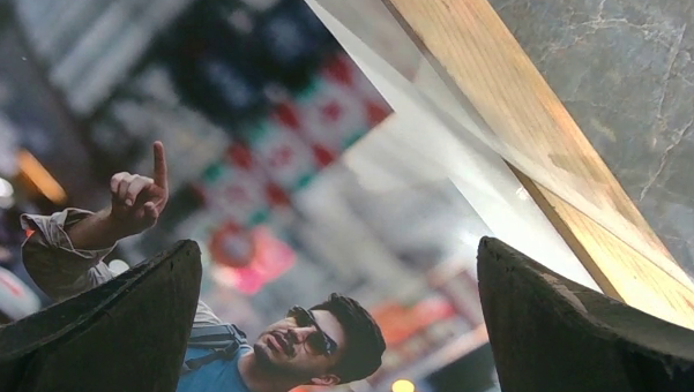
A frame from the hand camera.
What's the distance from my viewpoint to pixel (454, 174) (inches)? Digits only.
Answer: 6.3
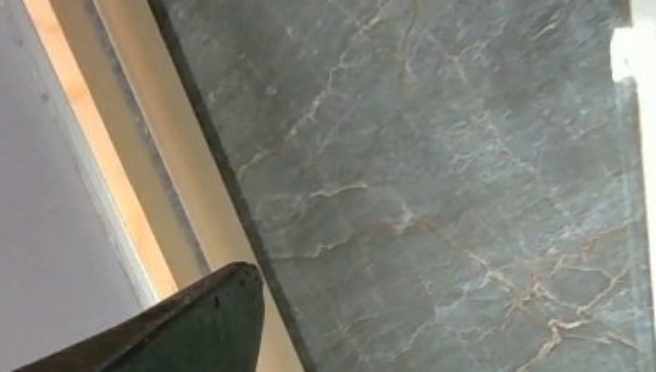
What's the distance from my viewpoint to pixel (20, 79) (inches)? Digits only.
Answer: 14.9
